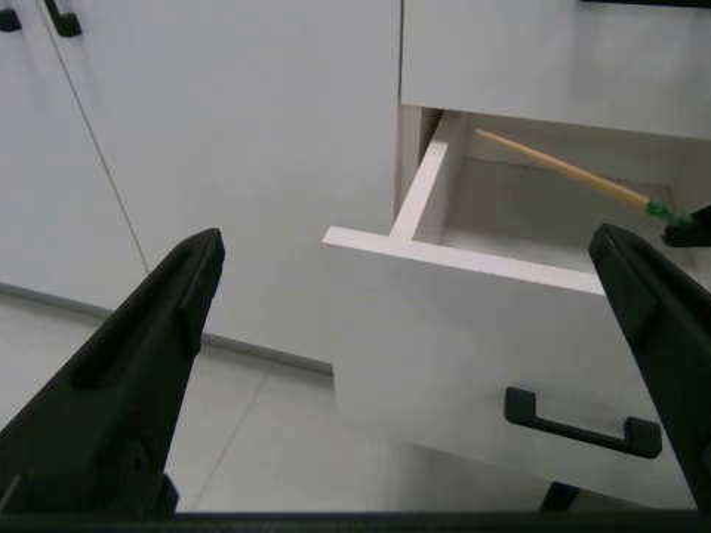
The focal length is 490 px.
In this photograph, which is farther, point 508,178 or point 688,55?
point 508,178

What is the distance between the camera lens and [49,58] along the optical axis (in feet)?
1.821

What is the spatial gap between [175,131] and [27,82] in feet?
0.621

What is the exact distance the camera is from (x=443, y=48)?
16.53 inches

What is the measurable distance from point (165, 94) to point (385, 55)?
0.818 feet

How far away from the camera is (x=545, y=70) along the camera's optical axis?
1.329 ft

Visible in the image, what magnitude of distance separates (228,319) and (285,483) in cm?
25.1

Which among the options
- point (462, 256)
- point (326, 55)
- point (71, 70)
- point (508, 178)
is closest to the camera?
point (462, 256)

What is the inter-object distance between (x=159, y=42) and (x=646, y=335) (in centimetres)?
52.9

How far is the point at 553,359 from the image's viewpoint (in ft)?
1.029

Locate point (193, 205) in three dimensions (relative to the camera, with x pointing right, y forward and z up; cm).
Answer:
(-20.3, 62.2, 7.6)

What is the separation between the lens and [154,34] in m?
0.496

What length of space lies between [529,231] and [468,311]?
1.025 feet

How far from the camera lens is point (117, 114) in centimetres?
57.2

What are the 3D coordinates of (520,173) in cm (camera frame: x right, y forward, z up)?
(22.4, 66.1, 12.5)

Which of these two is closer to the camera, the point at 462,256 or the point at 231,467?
the point at 462,256

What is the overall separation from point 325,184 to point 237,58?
15.0cm

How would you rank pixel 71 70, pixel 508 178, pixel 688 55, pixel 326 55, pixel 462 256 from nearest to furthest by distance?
pixel 462 256 → pixel 688 55 → pixel 326 55 → pixel 71 70 → pixel 508 178

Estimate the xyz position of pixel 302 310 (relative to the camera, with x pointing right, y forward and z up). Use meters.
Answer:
(-0.073, 0.679, -0.061)

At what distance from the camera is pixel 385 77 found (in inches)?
17.75

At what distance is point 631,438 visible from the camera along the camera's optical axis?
32.1 centimetres

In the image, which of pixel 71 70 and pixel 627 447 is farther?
pixel 71 70

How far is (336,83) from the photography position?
1.535ft
